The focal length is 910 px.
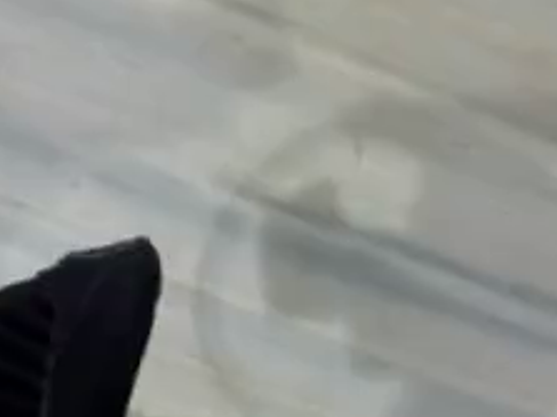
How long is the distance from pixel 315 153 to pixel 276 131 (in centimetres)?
2.5

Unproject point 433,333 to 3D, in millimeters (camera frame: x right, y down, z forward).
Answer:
(86, 69, 502)

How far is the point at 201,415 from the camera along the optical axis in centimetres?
51.1

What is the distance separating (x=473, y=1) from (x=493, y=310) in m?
0.17

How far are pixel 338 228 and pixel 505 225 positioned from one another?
92mm

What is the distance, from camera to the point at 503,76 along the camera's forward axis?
19.08 inches

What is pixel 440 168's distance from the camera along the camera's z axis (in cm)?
49.1

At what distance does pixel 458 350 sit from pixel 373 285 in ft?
0.20

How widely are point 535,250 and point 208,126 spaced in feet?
0.63

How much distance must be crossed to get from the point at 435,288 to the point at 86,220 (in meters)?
0.19

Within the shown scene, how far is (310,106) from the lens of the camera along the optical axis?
0.49m

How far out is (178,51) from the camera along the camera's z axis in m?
0.49

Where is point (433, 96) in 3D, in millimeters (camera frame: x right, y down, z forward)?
(84, -61, 487)

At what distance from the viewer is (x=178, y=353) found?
0.51 m

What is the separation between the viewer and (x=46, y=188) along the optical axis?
1.634 feet

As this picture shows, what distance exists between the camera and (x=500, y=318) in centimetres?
50.0

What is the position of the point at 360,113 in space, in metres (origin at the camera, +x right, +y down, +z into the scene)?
(0.045, -0.051, 0.489)

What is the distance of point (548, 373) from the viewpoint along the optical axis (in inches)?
19.82
